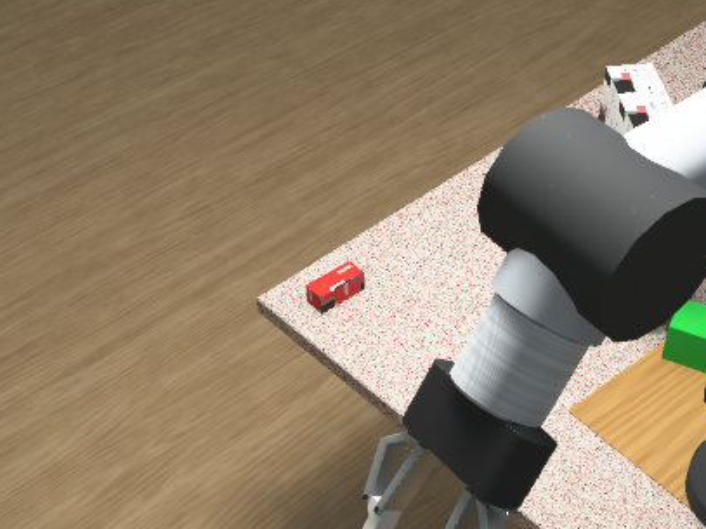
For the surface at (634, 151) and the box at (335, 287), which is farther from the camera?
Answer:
The box at (335, 287).
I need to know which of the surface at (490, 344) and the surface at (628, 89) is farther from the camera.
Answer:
The surface at (628, 89).
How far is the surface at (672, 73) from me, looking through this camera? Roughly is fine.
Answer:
Approx. 1.8 meters.
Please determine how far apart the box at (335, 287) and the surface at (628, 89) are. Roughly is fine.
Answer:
Approx. 0.4 meters.
